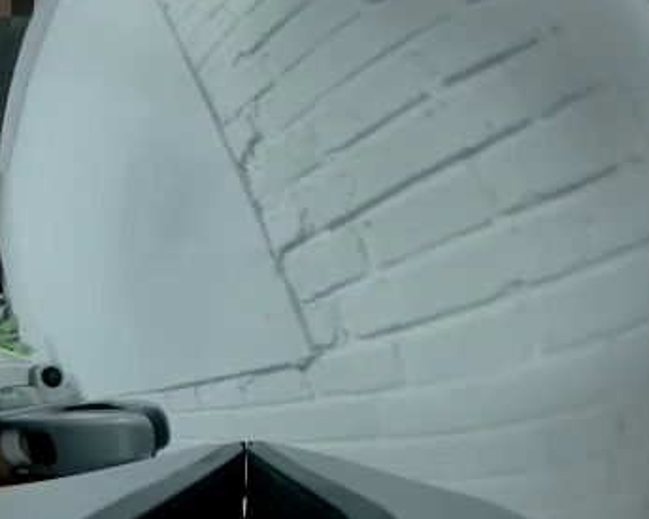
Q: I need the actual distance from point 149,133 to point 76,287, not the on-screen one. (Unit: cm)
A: 57.4 centimetres.
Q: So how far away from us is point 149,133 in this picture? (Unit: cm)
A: 43.1 centimetres.
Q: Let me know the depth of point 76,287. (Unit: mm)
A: 648 millimetres.
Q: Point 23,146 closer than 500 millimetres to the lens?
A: No.
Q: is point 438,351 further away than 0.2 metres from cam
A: Yes.
